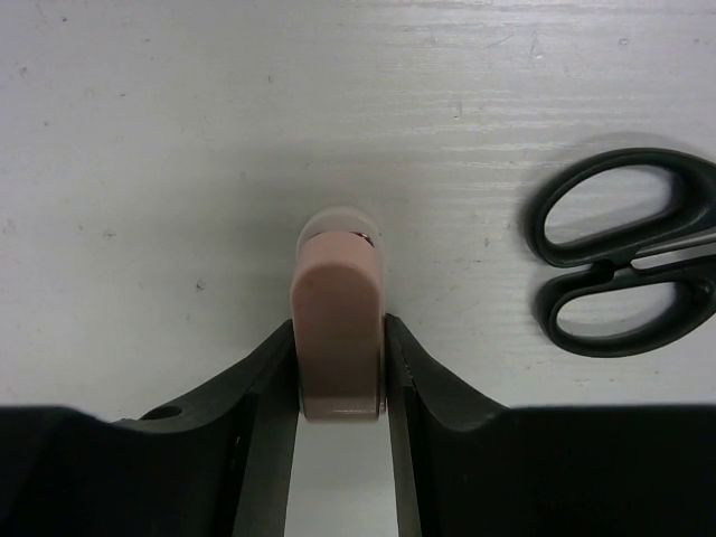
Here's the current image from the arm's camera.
Camera-to-tan-pink eraser near <338, 302> range in centimeters? Roughly is fine. 11 centimeters.
Checking: how far is pixel <620, 208> from the tan-pink eraser near <338, 302> in centimeters? Roughly is fine. 9 centimeters.
Pixel <412, 64> and pixel <359, 285>: distance in centimeters? Roughly is fine. 6 centimeters.
If you measured straight from pixel <1, 128> to pixel <596, 129> with a ruler, what would you get in centimeters? Roughly is fine. 18 centimeters.
How far away from the viewer does pixel <620, 208> sit in centimeters? Roughly is fine. 13 centimeters.
